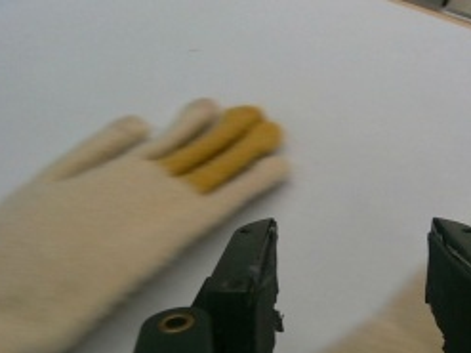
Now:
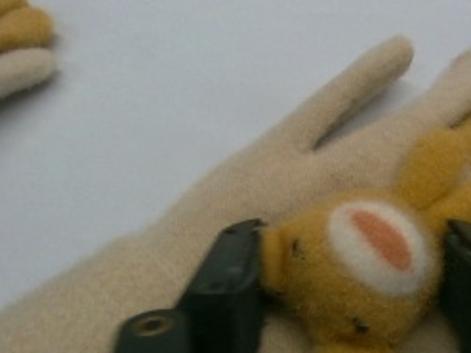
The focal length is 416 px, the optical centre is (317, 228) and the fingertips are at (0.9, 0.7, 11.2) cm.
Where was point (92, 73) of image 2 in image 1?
[313, 174]
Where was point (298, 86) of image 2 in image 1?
[466, 202]
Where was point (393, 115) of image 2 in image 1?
out of view
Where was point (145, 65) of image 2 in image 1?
[351, 172]
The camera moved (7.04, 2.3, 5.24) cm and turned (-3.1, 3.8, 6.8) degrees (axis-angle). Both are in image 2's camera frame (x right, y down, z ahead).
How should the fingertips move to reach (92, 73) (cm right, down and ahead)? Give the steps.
Match in image 1: (313, 174)
Lens distortion: small
Corrected for the turn = (313, 174) rotated by (3.1, -3.8, -6.8) degrees = (277, 153)
Shift in x = 277 - 92 = 185 px
Pixels from centre = 277 - 317 = -40 px
Depth = (focal length * move right - pixels from centre * move ahead) / shift = (416 * 7.04 - (-40) * 5.24) / 185 = (2928.64 - (-209.6)) / 185 = 3138.24 / 185 = 17.0 cm
Right of the camera = (x - centre x) * depth / focal length = (92 - 317) * 17.0 / 416 = -9.2 cm
Down from the camera = (y - centre y) * depth / focal length = (73 - 228) * 17.0 / 416 = -6.3 cm
Offset = (right, down, depth) - fingertips = (-9.2, -6.3, 17.0) - (0.9, 0.7, 11.2) = (-10.1, -7.0, 5.8) cm
Is that point where the fingertips would close? no
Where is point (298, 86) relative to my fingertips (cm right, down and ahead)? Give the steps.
Match in image 1: (466, 202)
Lens distortion: small
Corrected for the turn = (466, 202) rotated by (3.1, -3.8, -6.8) degrees = (431, 165)
Shift in x = 431 - 298 = 133 px
Pixels from centre = 431 - 317 = 114 px
Depth = (focal length * move right - pixels from centre * move ahead) / shift = (416 * 7.04 - 114 * 5.24) / 133 = (2928.64 - 597.36) / 133 = 2331.28 / 133 = 17.5 cm
Right of the camera = (x - centre x) * depth / focal length = (298 - 317) * 17.5 / 416 = -0.8 cm
Down from the camera = (y - centre y) * depth / focal length = (86 - 228) * 17.5 / 416 = -6.0 cm
Offset = (right, down, depth) - fingertips = (-0.8, -6.0, 17.5) - (0.9, 0.7, 11.2) = (-1.7, -6.7, 6.3) cm
Is that point where the fingertips would close? no
